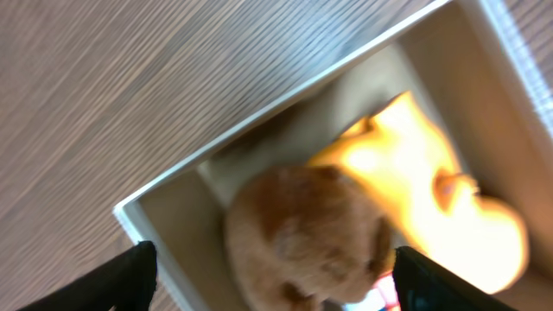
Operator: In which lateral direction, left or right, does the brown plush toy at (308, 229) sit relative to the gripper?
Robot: right
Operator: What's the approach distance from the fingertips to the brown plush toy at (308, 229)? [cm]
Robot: 3.6
